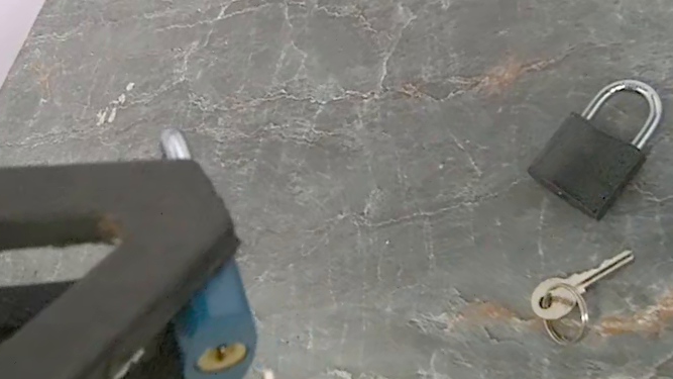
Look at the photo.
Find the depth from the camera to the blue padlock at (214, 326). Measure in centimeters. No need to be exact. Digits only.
10

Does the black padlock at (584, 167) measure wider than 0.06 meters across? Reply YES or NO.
NO

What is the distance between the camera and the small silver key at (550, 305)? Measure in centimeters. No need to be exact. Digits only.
25

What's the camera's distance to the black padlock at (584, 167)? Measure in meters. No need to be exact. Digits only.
0.26

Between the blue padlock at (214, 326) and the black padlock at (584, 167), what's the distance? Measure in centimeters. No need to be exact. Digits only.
20

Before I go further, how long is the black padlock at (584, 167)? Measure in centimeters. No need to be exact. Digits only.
6

